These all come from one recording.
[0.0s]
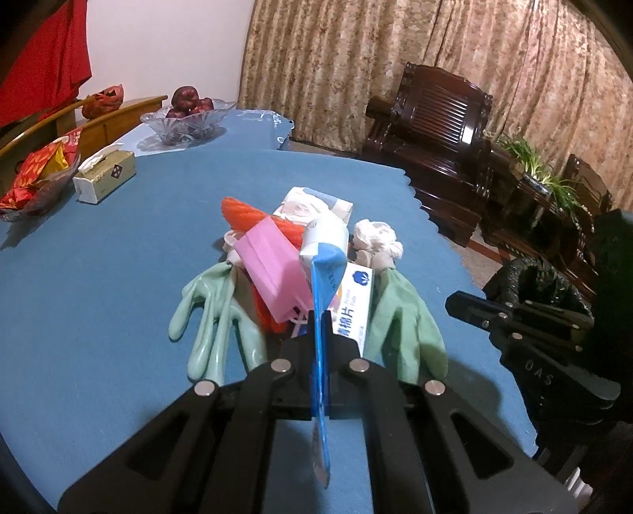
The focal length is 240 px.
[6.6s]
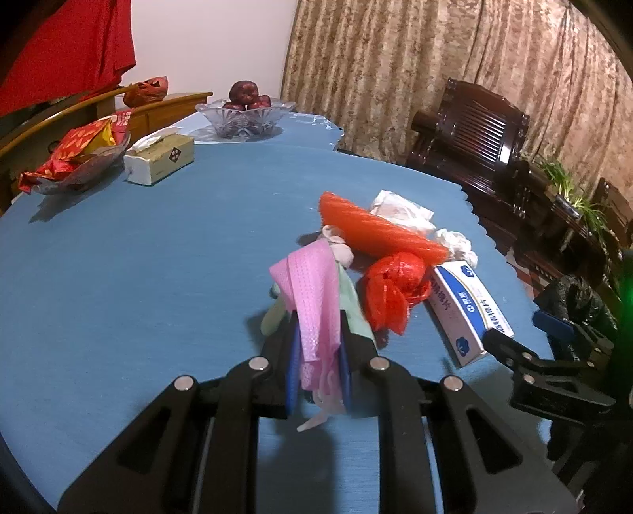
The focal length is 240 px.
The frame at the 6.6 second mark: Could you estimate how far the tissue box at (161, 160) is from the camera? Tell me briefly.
Maybe 0.32 metres.
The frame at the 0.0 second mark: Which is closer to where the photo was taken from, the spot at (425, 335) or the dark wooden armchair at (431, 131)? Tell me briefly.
The nearer one is the spot at (425, 335).
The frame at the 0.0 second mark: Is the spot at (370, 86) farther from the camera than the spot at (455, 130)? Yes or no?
yes
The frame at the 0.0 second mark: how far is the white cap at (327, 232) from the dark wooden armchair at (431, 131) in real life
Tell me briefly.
Close to 1.81 metres.
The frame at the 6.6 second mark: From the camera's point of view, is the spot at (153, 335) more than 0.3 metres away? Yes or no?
no
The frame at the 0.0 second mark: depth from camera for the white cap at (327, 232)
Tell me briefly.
0.13 metres from the camera.
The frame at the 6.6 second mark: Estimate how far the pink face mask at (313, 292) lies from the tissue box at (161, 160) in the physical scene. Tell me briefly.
0.37 metres or so.
